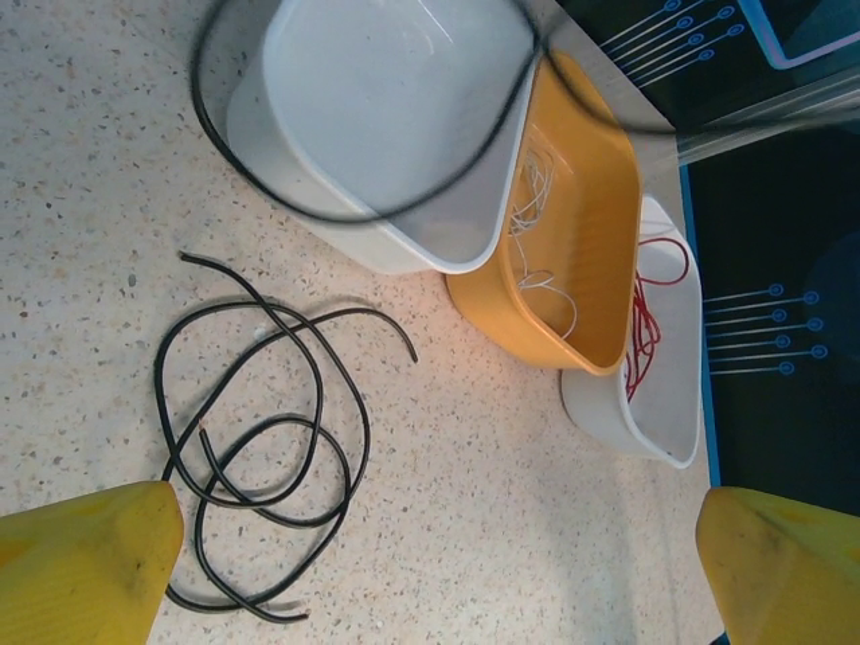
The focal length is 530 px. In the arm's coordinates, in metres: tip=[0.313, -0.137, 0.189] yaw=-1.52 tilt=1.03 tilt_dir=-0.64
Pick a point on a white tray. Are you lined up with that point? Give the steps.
White tray: pixel (376, 108)
Going straight down, the gripper lands at: (123, 478)
Gap right in the picture: about 0.116 m
Gap up in the picture: about 0.233 m
Picture right, in the arm's axes = (cos(yaw), sin(yaw)) = (cos(-1.52), sin(-1.52)) = (0.051, -0.999)
Picture up, in the arm's axes = (-sin(yaw), cos(yaw)) = (0.999, 0.051)
Move = gap right * picture right + gap up * picture up = 0.116 * (0.051, -0.999) + 0.233 * (0.999, 0.051) = (0.239, -0.104) m
New position = tip + move = (0.313, -0.137) + (0.239, -0.104) = (0.552, -0.241) m
Length of the move = sqrt(0.239^2 + (-0.104)^2) = 0.261 m
Lined up (within 0.02 m)? 0.261 >= 0.02, so no
